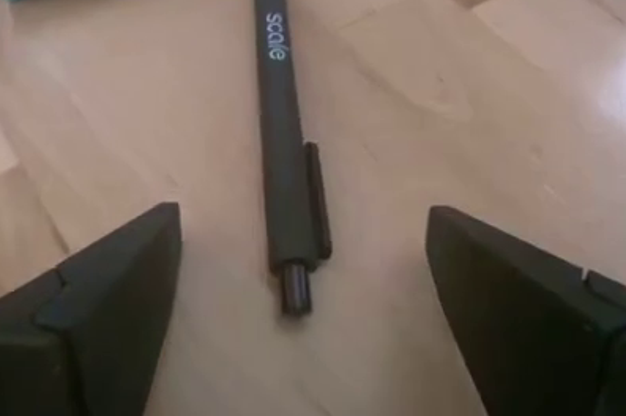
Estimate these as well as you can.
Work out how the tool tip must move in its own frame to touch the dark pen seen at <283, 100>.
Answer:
left 0.6 cm, up 2.3 cm and forward 2.5 cm
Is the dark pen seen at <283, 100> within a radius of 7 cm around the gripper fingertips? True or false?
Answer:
true
